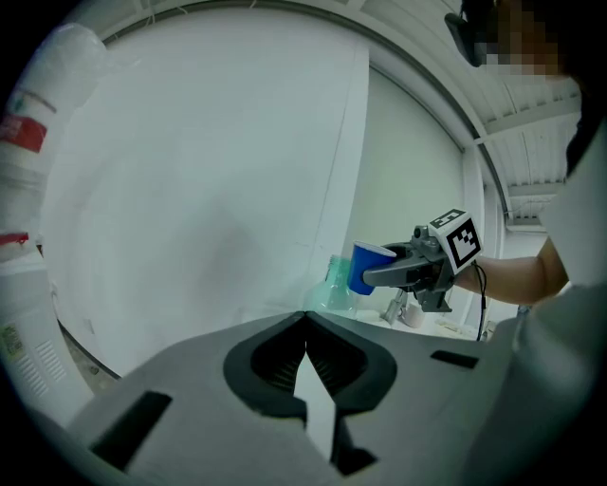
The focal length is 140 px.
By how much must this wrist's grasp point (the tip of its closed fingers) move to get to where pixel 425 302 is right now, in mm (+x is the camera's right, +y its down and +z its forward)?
(175, 38, 59)

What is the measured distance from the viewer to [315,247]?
42.0cm

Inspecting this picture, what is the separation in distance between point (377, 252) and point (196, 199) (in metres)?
0.445

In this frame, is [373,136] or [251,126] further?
[373,136]

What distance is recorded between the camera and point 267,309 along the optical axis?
395mm

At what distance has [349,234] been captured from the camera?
604mm

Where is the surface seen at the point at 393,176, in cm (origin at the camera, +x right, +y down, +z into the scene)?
(48.2, -35.9, 66.5)

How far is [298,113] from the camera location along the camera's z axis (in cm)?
38.0

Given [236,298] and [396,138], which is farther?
[396,138]

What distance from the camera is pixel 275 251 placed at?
394mm

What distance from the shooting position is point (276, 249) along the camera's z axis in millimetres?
394

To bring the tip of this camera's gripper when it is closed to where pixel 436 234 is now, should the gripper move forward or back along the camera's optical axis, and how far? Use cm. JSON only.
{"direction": "forward", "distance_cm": 6.2}

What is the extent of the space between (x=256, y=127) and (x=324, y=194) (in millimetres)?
296

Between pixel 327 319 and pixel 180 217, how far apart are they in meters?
0.447

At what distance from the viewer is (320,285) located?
32.2cm

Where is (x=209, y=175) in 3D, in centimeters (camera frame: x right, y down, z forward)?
(-26.6, -18.7, 33.7)

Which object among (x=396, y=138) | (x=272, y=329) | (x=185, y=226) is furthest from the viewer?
(x=396, y=138)

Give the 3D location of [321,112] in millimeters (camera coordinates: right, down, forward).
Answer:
(59, -452, 397)

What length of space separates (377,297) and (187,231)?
819 millimetres

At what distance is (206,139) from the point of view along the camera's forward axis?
12.73 inches

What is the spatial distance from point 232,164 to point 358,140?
42.7 centimetres

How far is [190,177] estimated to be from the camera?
0.323 metres

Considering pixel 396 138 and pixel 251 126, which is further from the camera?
pixel 396 138

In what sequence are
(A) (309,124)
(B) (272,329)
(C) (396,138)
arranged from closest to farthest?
(B) (272,329) < (A) (309,124) < (C) (396,138)

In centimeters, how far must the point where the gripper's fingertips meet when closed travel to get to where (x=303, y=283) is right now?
31.7

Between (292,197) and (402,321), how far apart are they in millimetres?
660

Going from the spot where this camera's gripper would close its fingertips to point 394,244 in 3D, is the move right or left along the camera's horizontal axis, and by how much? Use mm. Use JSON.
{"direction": "right", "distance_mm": 166}
